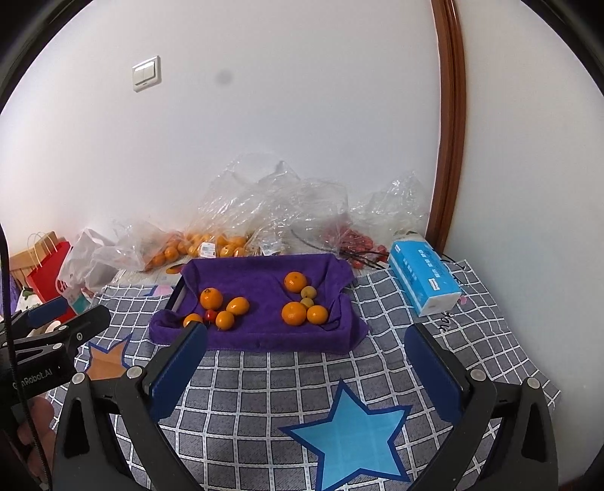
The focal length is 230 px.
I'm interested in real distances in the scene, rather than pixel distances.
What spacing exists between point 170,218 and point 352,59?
649 millimetres

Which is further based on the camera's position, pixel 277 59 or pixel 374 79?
pixel 374 79

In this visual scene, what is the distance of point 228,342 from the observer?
329 millimetres

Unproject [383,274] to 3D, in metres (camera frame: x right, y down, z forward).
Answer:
(0.157, 0.034, 0.459)

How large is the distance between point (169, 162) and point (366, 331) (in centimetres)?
60.8

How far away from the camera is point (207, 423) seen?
23.1 centimetres

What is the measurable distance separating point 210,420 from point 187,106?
2.099 ft

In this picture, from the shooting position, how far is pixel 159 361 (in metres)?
0.07

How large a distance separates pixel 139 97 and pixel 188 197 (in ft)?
1.11

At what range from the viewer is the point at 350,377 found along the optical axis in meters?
0.29

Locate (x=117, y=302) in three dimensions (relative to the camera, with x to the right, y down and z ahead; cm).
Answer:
(-44.9, 10.7, 41.2)

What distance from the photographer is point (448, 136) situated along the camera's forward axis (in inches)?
18.66

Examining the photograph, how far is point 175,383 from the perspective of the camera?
0.07m

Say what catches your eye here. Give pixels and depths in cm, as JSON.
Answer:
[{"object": "small red fruit", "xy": [210, 314], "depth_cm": 37.6}, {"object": "blue tissue pack", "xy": [422, 279], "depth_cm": 36.8}, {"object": "purple towel", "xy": [261, 342], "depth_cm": 32.9}]

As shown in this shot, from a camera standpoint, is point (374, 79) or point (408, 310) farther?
point (374, 79)

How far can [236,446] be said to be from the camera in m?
0.21

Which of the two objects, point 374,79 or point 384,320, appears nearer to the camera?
point 384,320

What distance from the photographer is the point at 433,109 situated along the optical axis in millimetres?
466
